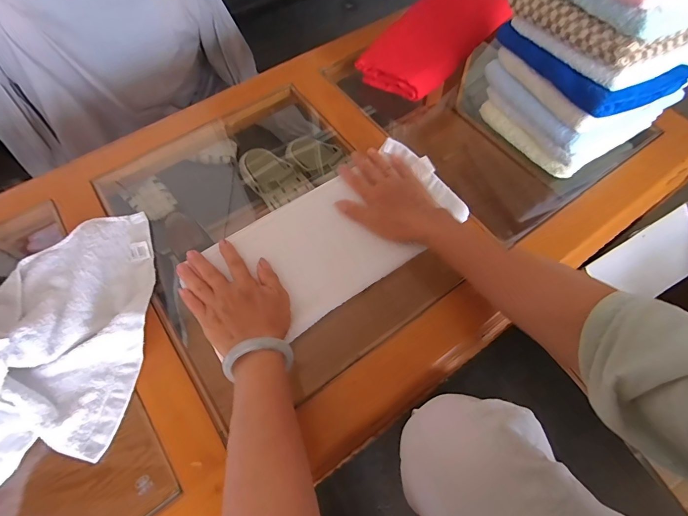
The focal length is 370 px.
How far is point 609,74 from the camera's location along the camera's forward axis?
395 mm

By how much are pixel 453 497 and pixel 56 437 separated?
0.399m

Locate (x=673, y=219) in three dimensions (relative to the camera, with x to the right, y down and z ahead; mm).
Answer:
(620, -72, 665)

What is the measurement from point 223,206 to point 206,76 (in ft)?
1.170

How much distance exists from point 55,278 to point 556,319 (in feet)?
1.919

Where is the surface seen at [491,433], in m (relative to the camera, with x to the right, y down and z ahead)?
(0.136, 0.161, 0.331)

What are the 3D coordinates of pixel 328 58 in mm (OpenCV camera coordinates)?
(-50, -714, 1346)

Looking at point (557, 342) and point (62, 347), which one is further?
point (62, 347)

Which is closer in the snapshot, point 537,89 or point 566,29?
point 566,29

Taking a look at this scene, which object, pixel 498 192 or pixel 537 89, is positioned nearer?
pixel 537 89

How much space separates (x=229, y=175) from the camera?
1121 millimetres

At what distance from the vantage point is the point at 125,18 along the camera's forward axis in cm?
77.7

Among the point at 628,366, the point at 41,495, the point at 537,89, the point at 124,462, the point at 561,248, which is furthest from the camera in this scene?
the point at 124,462

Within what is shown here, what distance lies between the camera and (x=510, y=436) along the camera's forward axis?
340 mm

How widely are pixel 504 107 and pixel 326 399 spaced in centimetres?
47.2

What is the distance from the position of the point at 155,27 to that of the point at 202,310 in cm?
70.6

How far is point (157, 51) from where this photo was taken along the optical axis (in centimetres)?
84.0

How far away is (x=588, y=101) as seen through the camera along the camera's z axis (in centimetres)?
41.0

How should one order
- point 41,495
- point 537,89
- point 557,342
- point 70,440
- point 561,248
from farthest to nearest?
point 41,495 → point 561,248 → point 537,89 → point 70,440 → point 557,342

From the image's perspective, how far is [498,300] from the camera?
39.1cm

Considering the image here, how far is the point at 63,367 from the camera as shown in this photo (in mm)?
433

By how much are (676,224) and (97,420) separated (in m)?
0.949

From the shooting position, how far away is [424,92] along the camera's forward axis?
0.587 metres
